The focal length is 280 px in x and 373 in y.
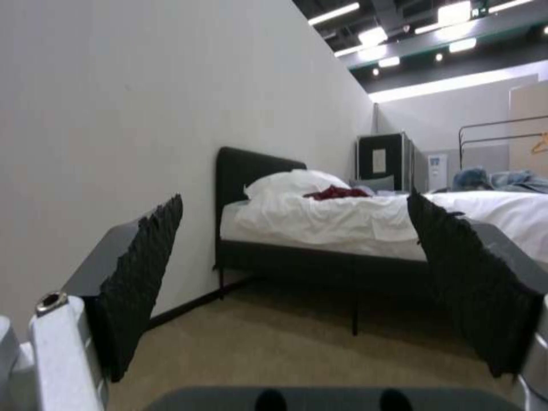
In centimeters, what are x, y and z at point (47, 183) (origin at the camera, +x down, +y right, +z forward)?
(-6.4, -96.2, 116.5)

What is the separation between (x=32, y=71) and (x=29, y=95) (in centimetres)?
7.5

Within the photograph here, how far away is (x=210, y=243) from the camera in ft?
6.431

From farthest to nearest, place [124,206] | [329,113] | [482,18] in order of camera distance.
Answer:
[482,18]
[329,113]
[124,206]

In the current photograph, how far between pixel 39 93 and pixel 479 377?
78.78 inches

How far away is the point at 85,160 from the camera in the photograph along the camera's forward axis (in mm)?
1284

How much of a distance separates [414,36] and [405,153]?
3552 mm

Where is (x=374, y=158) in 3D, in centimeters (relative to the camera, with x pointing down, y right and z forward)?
(-58.5, 172.3, 481.9)

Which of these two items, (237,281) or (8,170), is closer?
(8,170)

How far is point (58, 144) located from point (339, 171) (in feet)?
11.755

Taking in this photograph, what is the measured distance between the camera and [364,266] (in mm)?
1445

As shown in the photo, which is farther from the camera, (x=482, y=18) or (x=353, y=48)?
(x=353, y=48)

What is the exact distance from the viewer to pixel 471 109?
5040 mm

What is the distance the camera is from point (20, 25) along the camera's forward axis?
1089 mm

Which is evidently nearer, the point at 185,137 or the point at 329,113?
the point at 185,137

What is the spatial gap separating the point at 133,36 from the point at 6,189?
0.795 m

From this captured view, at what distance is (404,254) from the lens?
1325 millimetres

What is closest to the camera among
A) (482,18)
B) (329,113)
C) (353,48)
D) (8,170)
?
(8,170)

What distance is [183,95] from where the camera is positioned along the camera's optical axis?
1745 millimetres

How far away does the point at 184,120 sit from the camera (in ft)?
5.734

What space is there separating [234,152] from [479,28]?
6.898 m

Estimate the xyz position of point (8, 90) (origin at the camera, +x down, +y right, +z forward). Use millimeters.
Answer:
(-324, -1021, 1061)

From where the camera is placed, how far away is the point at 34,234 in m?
1.130
